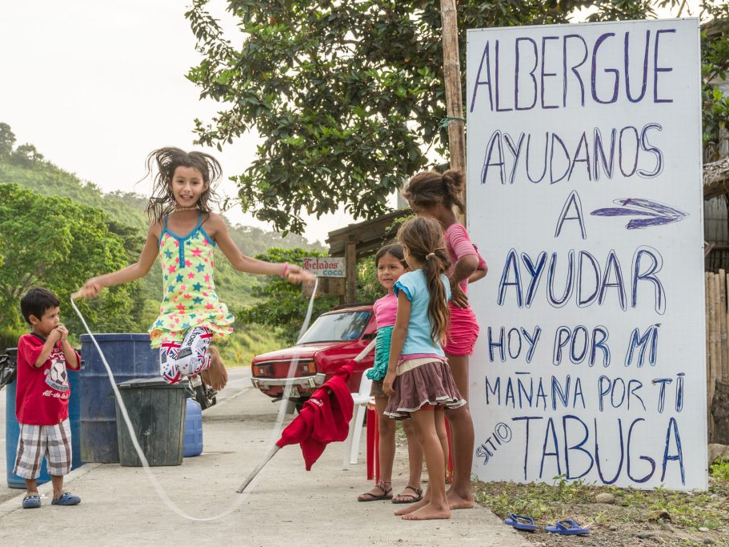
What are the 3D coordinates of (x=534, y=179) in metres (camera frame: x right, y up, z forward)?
(1.31, 0.72, 7.03)

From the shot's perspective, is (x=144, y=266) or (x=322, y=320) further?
(x=322, y=320)

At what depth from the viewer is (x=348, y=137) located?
12.5 m

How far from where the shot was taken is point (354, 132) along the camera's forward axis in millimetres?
12562

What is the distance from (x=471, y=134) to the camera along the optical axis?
23.5ft

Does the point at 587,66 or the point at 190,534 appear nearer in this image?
the point at 190,534

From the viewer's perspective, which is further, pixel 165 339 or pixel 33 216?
pixel 33 216

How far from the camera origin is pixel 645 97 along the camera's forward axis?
273 inches

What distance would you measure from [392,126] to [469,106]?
18.1 ft

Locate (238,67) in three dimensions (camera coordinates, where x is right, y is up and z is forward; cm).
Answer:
(-184, 301, 1335)

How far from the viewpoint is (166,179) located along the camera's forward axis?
156 inches

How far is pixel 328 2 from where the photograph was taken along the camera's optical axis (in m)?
13.3

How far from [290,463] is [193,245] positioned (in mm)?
5110

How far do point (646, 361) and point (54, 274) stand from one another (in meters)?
37.2

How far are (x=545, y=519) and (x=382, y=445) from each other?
1.28 m

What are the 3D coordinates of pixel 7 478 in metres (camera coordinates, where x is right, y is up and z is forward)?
(-3.12, -1.79, 7.94)

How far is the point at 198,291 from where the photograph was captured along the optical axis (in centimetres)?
393

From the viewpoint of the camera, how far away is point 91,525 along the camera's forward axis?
18.0 feet

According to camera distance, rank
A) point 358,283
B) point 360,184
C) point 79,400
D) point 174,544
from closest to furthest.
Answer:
point 174,544 < point 79,400 < point 360,184 < point 358,283

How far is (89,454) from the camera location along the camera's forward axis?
28.4ft

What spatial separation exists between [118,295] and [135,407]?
37621mm

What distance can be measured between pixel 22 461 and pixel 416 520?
2.80 meters

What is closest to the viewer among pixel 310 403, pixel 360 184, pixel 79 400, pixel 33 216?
pixel 310 403
